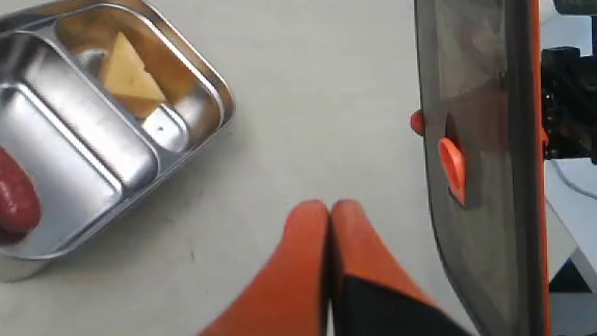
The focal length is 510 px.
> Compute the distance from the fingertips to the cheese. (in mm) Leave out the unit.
345
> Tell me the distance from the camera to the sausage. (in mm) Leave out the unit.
327
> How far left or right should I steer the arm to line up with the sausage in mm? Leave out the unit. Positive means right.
-196
